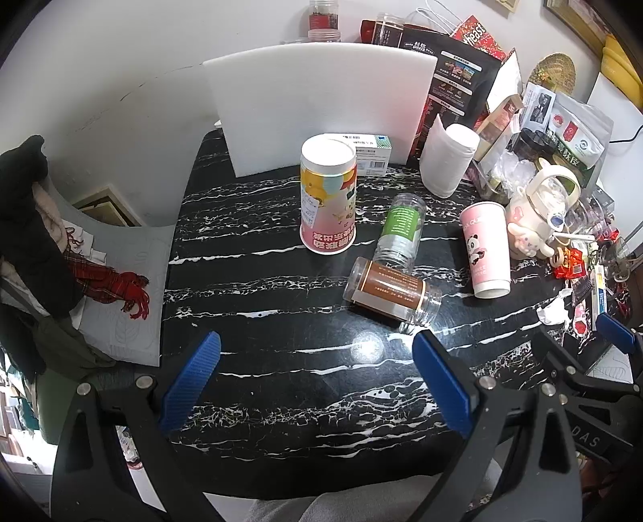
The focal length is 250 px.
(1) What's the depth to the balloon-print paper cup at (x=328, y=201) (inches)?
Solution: Looks like 11.2 in.
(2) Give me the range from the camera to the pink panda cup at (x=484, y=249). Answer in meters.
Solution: It's about 0.308 m away.
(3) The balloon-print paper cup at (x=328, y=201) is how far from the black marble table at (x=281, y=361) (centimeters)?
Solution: Estimated: 21.5 cm.
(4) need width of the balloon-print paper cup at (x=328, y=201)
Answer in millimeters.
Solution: 68 mm
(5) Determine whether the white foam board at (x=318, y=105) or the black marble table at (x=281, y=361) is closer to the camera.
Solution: The black marble table, it seems.
